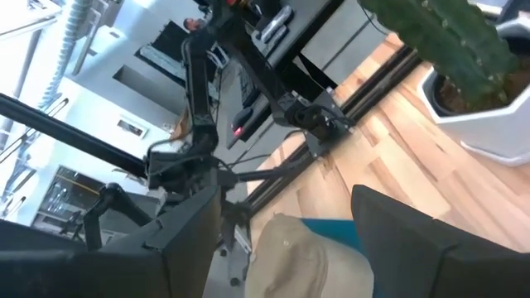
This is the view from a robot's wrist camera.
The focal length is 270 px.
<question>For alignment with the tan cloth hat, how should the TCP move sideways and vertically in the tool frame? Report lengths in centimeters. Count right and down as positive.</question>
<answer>[5.2, 25.0]</answer>
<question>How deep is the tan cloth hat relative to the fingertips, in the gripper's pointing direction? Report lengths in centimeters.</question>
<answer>22.2</answer>
